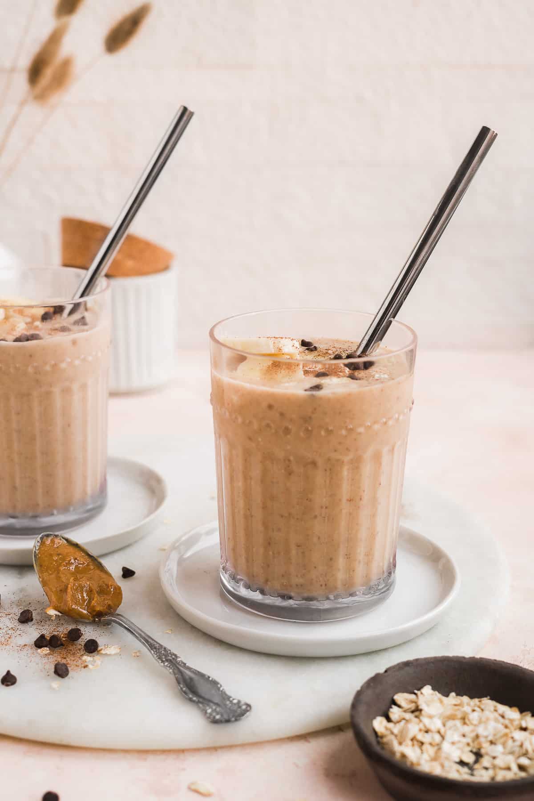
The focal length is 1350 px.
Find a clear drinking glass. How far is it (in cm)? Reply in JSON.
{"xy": [308, 463], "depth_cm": 49.2}
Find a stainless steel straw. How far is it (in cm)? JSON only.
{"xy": [426, 242], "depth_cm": 50.0}
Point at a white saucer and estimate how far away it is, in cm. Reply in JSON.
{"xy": [322, 637], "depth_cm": 48.6}
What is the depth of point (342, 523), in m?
0.501
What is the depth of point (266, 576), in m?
0.511
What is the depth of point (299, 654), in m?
0.490
